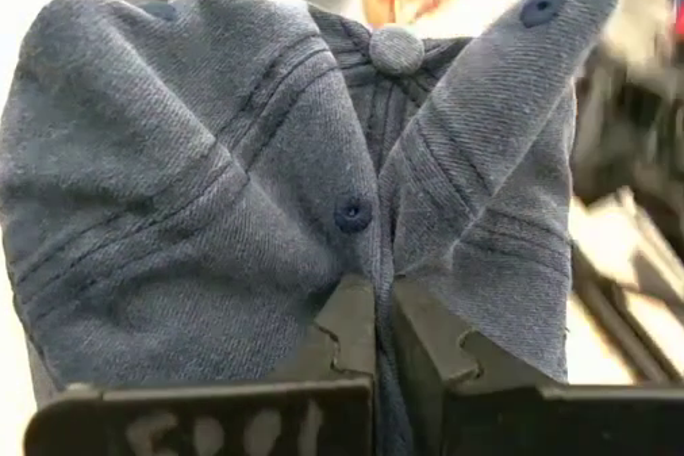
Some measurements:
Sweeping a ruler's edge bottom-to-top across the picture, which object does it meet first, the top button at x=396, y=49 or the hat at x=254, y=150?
the hat
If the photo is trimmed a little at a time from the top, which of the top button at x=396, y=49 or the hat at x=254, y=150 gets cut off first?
the top button
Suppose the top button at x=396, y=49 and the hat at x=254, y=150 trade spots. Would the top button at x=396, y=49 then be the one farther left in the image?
yes
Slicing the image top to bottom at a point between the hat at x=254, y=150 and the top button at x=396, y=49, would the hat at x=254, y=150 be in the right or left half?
left
